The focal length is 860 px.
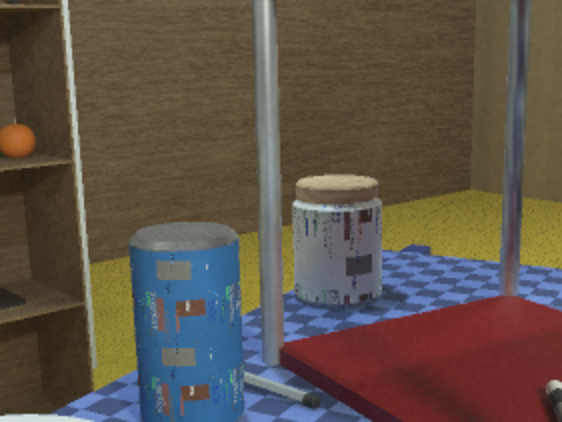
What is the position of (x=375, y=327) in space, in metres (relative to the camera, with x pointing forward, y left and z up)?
(0.671, -0.074, -0.092)

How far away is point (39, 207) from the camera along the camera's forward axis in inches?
77.11

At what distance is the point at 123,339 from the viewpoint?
2.553 metres

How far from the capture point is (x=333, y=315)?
0.744 metres

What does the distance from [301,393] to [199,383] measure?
0.083 m

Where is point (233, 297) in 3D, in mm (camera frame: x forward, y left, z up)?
(512, 29, -52)

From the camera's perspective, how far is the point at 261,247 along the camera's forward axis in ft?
2.025

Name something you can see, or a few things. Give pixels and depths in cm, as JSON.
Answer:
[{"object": "pencil", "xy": [281, 391], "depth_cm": 56.6}]

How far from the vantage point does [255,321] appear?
73.3cm

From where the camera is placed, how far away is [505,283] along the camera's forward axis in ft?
2.439

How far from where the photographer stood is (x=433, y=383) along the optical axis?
557 mm

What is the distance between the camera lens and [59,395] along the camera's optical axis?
2.034m
